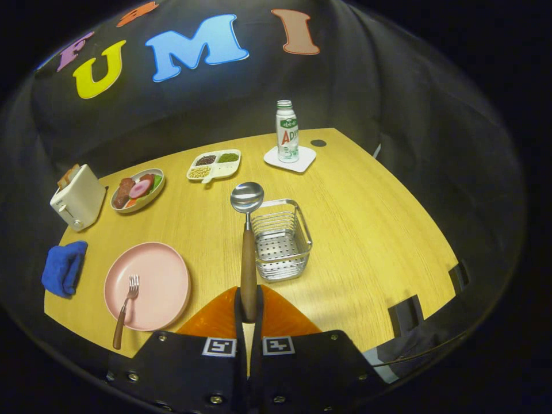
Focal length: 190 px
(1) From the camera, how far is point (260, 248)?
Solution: 11.6 inches
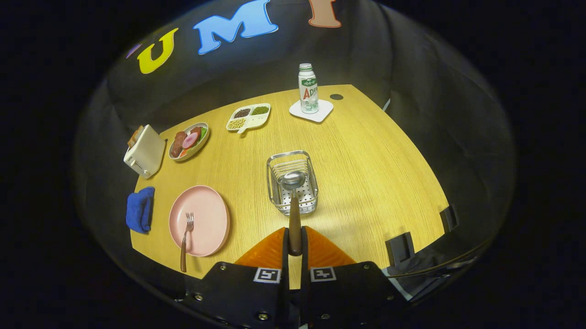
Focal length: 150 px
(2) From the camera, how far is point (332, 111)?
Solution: 18.3 inches
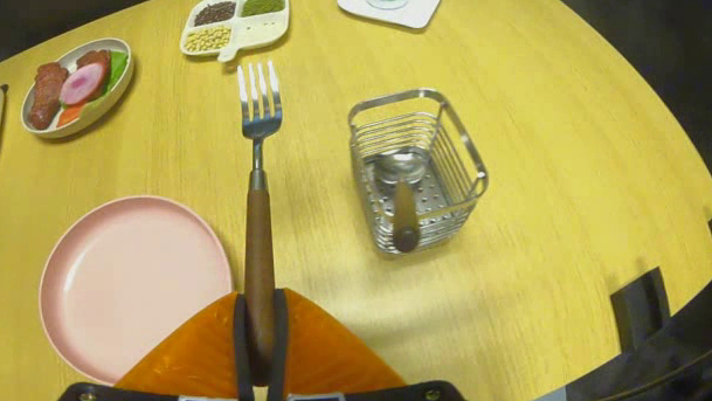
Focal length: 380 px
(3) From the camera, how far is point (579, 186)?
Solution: 12.5 inches
